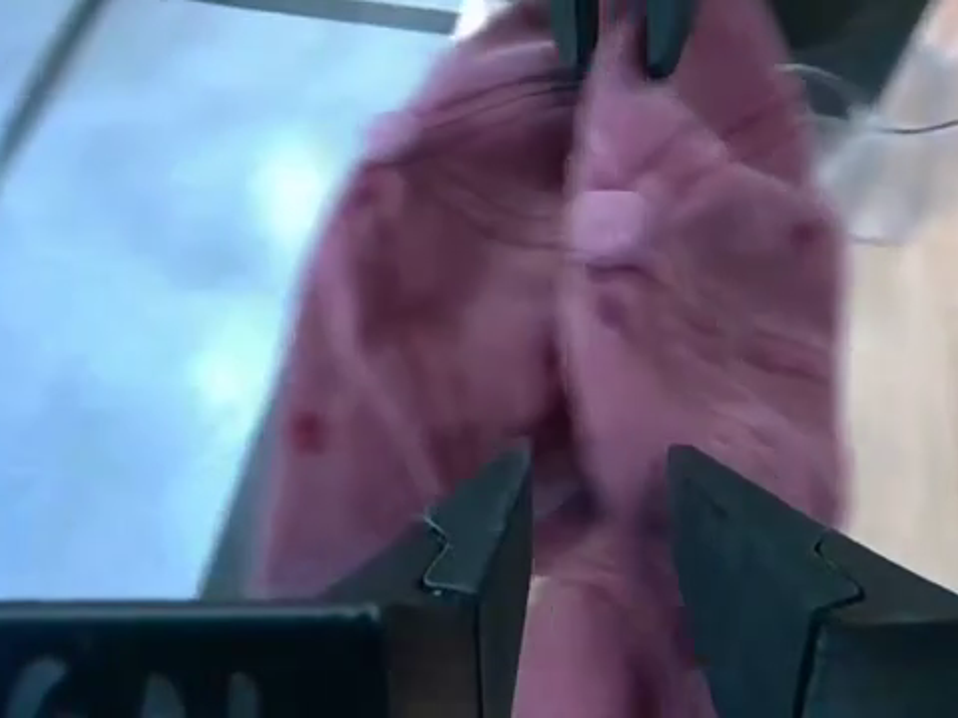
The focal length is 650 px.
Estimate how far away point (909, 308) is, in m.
0.33
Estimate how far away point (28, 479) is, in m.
1.18
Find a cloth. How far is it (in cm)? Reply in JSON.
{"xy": [575, 278], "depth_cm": 14.6}
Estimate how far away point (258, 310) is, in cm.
128.2
